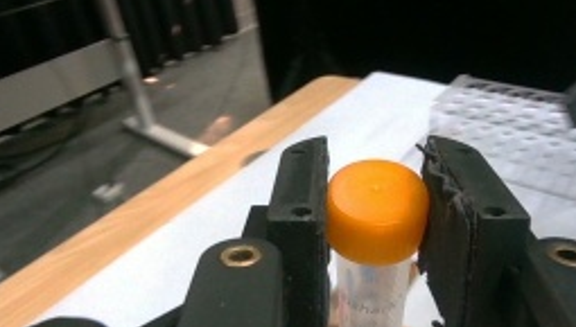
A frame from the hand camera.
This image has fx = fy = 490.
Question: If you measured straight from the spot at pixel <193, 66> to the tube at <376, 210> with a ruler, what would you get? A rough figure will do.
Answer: About 2.6 meters apart.

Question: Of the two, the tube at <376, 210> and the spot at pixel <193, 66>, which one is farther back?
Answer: It would be the spot at pixel <193, 66>.

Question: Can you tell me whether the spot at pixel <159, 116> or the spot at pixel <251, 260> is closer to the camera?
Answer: The spot at pixel <251, 260> is the nearer one.

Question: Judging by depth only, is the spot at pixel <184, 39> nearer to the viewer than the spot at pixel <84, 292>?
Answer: no

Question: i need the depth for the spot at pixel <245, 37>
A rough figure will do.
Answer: 2.8 meters from the camera.

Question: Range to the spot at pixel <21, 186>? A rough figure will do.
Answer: 1.8 meters.

